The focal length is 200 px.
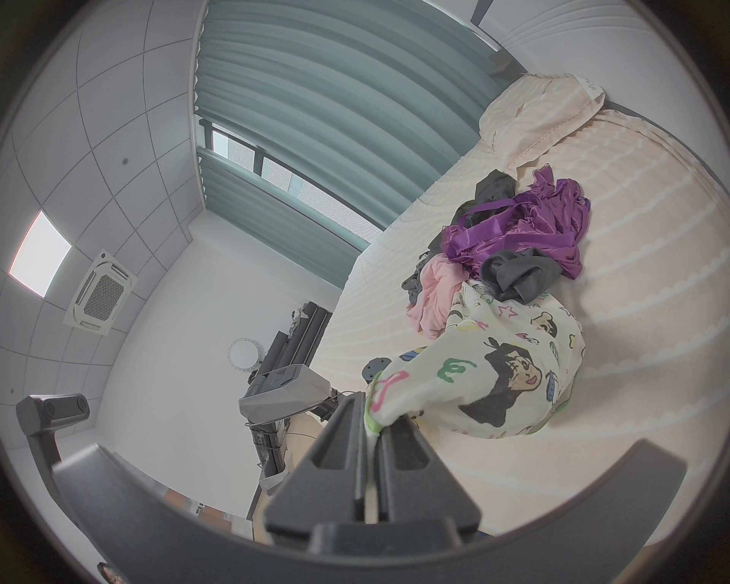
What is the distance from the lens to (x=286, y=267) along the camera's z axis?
3062 millimetres

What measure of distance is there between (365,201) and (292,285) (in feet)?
6.09

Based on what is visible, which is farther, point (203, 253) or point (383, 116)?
point (203, 253)

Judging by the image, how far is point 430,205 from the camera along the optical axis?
3.228 ft

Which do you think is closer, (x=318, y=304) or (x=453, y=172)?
(x=453, y=172)

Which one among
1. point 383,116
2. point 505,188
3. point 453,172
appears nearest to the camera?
point 505,188

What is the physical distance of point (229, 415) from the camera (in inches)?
90.06

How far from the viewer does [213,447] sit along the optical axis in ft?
6.63

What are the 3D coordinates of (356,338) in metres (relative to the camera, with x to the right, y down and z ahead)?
(-0.039, 0.222, 0.940)

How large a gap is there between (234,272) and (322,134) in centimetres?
257.8

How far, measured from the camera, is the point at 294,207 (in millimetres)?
2117

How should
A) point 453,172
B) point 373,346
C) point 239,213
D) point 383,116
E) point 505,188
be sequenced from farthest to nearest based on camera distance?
point 239,213
point 383,116
point 453,172
point 373,346
point 505,188

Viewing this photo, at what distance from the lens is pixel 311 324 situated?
298.9 centimetres

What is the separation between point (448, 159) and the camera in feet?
3.98

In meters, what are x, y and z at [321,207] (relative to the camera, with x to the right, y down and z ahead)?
(-0.491, -0.980, 2.134)

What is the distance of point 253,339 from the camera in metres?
2.78

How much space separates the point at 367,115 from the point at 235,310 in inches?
120.66

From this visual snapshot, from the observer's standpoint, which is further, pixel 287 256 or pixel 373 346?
pixel 287 256

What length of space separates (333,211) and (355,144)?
2.883ft

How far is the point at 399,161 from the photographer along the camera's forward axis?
136.1 cm

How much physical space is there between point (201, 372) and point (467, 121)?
411.3 cm

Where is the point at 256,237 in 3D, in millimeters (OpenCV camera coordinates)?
(-1757, -888, 2909)

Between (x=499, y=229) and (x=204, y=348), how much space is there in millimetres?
3539
